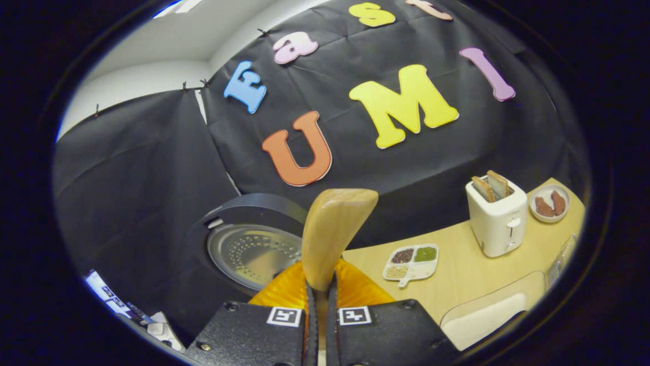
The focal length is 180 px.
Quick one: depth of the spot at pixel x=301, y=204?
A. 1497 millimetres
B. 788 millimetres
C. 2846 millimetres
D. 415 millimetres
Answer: B. 788 millimetres
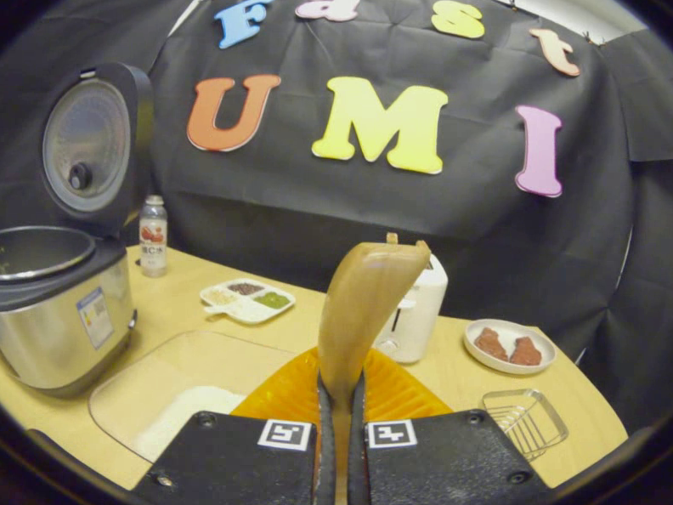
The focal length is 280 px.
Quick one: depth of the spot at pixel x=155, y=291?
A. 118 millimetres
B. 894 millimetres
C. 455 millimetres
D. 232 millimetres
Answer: C. 455 millimetres
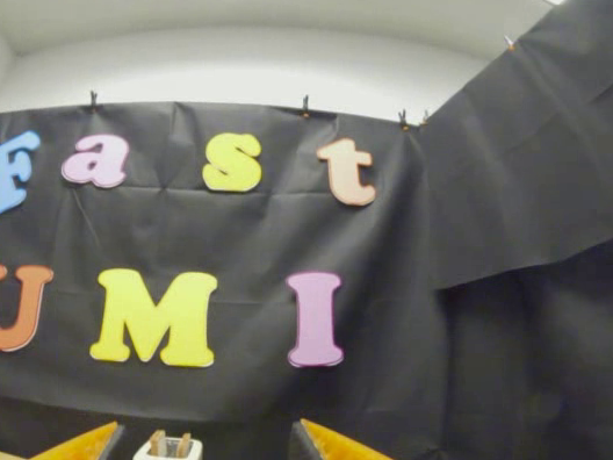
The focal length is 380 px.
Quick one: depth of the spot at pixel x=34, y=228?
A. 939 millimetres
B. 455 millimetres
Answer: A. 939 millimetres
